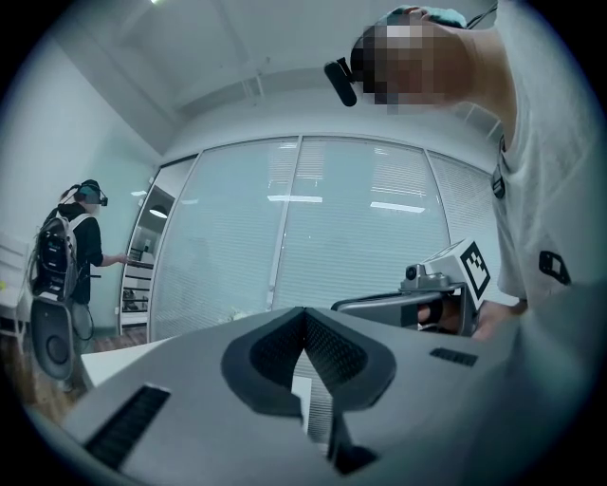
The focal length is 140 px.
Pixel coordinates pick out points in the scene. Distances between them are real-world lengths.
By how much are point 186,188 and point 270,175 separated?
0.877m

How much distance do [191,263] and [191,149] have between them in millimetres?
1369

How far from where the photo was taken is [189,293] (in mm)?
795

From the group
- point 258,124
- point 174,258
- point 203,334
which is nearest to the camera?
point 203,334

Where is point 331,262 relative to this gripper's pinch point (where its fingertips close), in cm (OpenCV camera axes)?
(13.6, 6.1, 64.4)

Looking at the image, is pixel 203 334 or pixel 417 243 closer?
pixel 203 334

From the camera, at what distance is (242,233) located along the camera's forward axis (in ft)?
2.833

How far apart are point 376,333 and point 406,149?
4.718ft

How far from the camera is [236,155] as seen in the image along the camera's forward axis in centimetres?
109.9

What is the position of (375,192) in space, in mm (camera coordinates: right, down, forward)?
(454, -316, 843)

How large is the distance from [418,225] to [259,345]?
1012 millimetres

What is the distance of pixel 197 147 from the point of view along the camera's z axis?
1.211m

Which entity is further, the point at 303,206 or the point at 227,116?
the point at 227,116

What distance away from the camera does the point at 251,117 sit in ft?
4.048

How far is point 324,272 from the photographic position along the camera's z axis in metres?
0.742

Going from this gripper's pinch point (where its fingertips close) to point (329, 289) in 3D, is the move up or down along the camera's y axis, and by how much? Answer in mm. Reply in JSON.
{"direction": "down", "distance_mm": 200}

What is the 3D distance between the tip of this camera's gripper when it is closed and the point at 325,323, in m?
0.029

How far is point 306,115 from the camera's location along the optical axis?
112.7 cm

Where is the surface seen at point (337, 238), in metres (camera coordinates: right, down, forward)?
(0.182, -0.013, 0.786)

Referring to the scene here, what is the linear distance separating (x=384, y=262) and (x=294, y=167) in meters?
0.858

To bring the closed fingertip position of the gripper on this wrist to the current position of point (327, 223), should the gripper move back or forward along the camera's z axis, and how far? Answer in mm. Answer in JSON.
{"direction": "forward", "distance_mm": 709}

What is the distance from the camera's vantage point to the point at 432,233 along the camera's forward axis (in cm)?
72.2

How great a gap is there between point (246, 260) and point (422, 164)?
1476 mm

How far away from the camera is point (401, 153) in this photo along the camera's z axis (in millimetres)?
918

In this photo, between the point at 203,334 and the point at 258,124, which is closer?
the point at 203,334

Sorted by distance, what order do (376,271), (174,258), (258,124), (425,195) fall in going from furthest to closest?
1. (258,124)
2. (174,258)
3. (425,195)
4. (376,271)

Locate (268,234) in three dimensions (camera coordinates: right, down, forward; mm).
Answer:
(-213, -37, 838)
